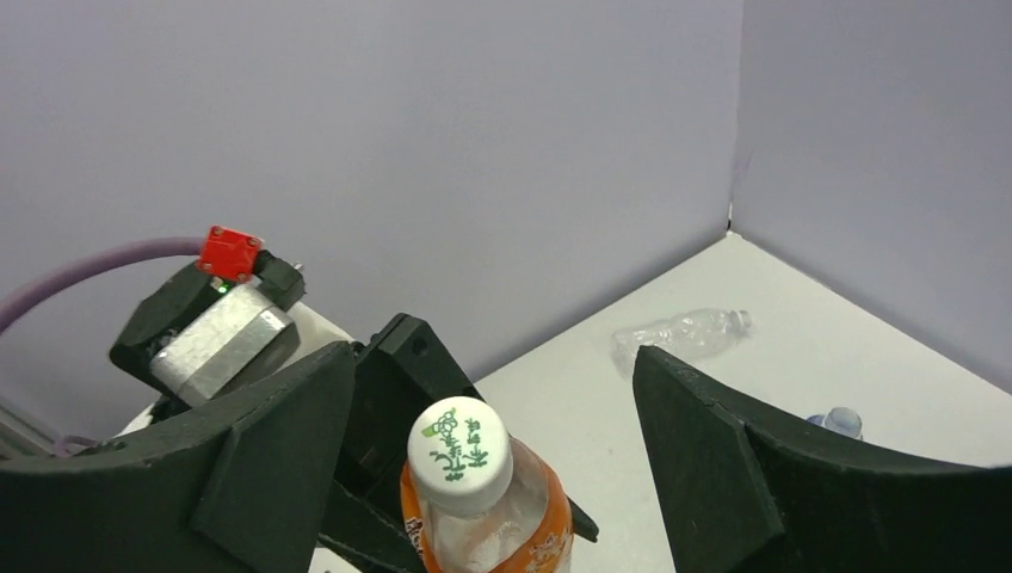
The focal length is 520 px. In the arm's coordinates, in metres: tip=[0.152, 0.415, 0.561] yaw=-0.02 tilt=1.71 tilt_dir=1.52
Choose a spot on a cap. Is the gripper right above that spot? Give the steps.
Cap: at (458, 441)
Where the gripper would land: (533, 466)
Offset right in the picture ≈ -0.015 m
Offset up in the picture ≈ -0.014 m, ignoring height (the point only appears above the landing spot because of the viewpoint)
Picture right, in the arm's axes = (cos(yaw), sin(yaw)) = (cos(-0.02), sin(-0.02)) = (1.000, -0.020)
Picture up, in the arm's axes = (-sin(yaw), cos(yaw)) = (0.020, 1.000)
Move = offset right · picture right + offset up · picture up = -0.015 · (1.000, -0.020) + (-0.014) · (0.020, 1.000) = (-0.015, -0.014) m
Target = tip + move = (0.152, 0.415) + (-0.015, -0.014) = (0.137, 0.401) m
Distance to move = √((-0.015)² + (-0.014)²) = 0.021 m
Lined up (within 0.02 m)? 0.021 ≥ 0.02, so no
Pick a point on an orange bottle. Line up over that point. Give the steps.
Orange bottle: at (482, 498)
Where the gripper would land: (533, 466)
Offset right in the picture ≈ -0.010 m
Offset up in the picture ≈ -0.026 m
Picture right, in the arm's axes = (cos(yaw), sin(yaw)) = (cos(-0.02), sin(-0.02)) = (1.000, -0.020)
Picture up, in the arm's axes = (-sin(yaw), cos(yaw)) = (0.020, 1.000)
Move = offset right · picture right + offset up · picture up = -0.010 · (1.000, -0.020) + (-0.026) · (0.020, 1.000) = (-0.011, -0.026) m
Target = tip + move = (0.152, 0.415) + (-0.011, -0.026) = (0.141, 0.389) m
Distance to move = √((-0.011)² + (-0.026)²) = 0.028 m
Lined up before the move (within 0.02 m)? 0.028 ≥ 0.02, so no
